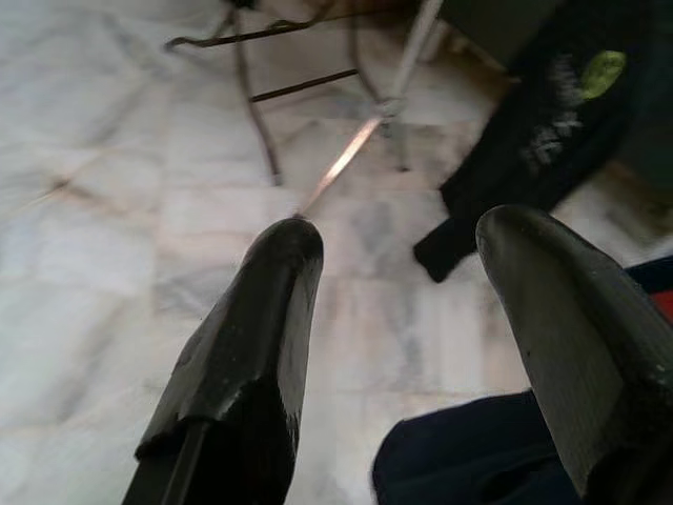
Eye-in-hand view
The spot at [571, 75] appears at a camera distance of 26.7 inches.
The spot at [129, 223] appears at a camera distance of 37.1 inches.
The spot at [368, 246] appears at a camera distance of 43.0 inches.
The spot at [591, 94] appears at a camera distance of 25.1 inches.
